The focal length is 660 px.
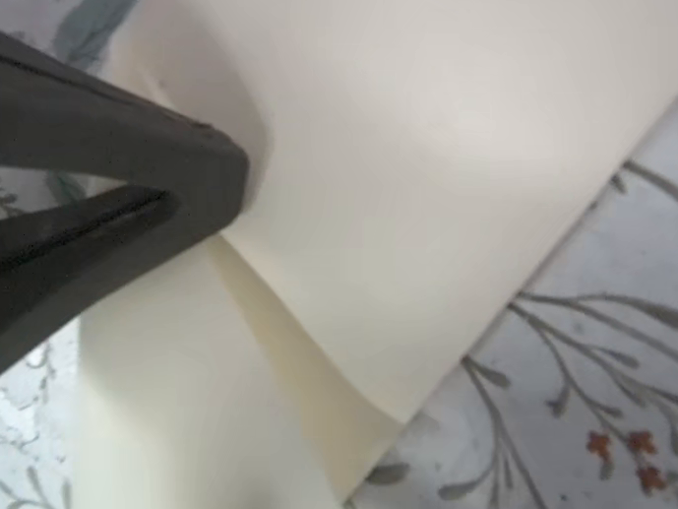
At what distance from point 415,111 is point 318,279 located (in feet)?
0.117

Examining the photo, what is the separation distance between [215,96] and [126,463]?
7.6 cm

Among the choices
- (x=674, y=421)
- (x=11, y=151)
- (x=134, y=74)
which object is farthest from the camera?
(x=134, y=74)

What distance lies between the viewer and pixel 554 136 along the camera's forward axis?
0.122 m

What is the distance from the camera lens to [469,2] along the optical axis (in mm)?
124

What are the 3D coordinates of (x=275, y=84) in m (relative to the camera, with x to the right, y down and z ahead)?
(-0.014, -0.033, 0.134)

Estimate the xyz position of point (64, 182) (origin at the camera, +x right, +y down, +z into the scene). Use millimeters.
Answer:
(-67, -16, 149)

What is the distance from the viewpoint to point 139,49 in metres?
0.142

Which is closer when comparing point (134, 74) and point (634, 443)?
point (634, 443)

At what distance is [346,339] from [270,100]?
0.048 meters

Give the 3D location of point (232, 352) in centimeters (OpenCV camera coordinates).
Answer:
(-2.3, 1.8, 13.6)

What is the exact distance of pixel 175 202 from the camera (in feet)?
0.394

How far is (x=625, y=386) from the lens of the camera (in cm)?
12.1

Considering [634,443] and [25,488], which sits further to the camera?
[25,488]

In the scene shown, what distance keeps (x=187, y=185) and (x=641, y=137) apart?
0.078 m

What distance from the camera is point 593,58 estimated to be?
12.0 centimetres

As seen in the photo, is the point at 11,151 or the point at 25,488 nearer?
the point at 11,151

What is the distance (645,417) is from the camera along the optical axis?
0.395 feet

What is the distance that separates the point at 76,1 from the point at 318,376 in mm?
99

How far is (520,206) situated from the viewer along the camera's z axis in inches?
4.87

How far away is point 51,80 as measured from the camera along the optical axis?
3.82 inches

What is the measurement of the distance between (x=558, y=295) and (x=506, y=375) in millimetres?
16

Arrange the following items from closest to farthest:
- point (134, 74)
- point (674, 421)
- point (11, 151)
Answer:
point (11, 151), point (674, 421), point (134, 74)
